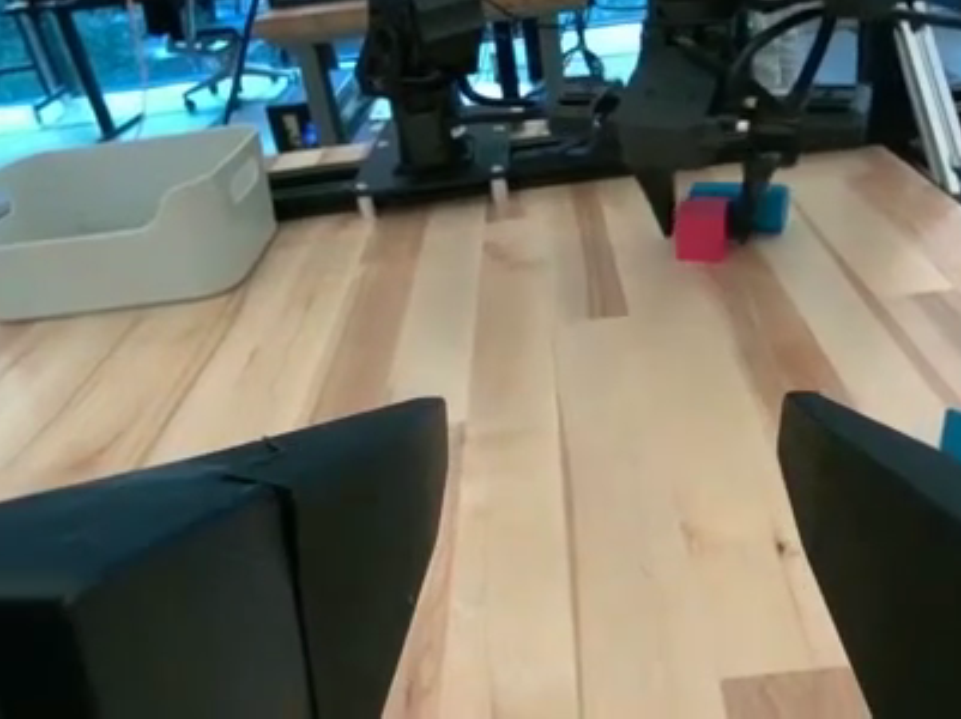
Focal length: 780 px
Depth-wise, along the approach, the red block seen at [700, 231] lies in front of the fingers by 37 centimeters.
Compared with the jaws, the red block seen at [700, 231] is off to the right.
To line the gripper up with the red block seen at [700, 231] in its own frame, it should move 9 centimeters to the right and 7 centimeters down.
